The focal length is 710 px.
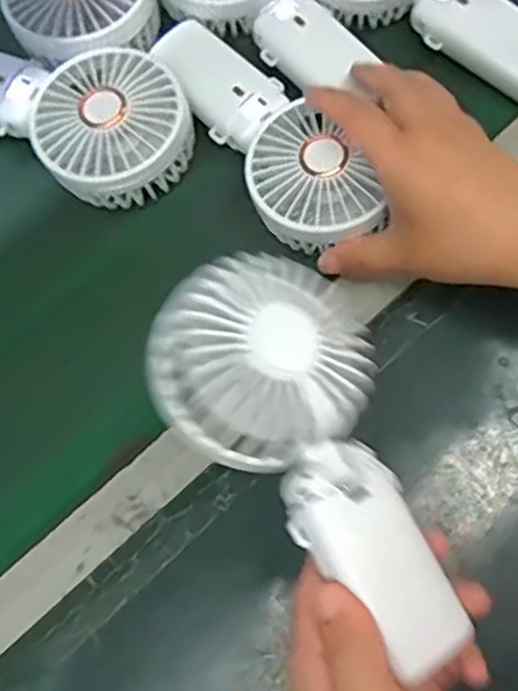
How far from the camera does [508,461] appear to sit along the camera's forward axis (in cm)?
36.1

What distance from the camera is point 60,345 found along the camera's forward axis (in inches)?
17.18

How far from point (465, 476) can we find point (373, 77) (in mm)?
226

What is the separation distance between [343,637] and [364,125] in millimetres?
245

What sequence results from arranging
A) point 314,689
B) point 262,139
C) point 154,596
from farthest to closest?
point 262,139
point 154,596
point 314,689

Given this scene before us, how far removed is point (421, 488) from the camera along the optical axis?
36.1 cm

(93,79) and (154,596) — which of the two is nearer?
(154,596)

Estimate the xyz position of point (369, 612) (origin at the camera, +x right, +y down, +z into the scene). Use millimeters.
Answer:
(43, 105, 268)

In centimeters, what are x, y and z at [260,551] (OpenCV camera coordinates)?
(0.2, 10.6, 36.0)

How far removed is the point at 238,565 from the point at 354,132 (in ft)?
0.75

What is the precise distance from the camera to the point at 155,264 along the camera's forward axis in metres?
0.44

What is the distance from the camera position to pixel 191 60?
0.43 m

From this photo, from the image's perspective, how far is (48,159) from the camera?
0.42 meters

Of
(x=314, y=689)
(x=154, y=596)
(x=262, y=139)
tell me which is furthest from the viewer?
(x=262, y=139)

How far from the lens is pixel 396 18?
1.537 feet

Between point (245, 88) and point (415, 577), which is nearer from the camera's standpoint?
point (415, 577)

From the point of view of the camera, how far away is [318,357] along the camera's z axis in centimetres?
28.9

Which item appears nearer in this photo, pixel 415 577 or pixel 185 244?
pixel 415 577

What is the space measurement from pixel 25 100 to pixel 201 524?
0.881ft

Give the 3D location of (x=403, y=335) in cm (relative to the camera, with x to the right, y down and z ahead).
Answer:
(8.1, -0.5, 38.6)

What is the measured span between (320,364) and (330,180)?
0.470 ft

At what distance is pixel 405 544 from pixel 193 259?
231 mm

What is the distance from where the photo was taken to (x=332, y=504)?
0.28 meters
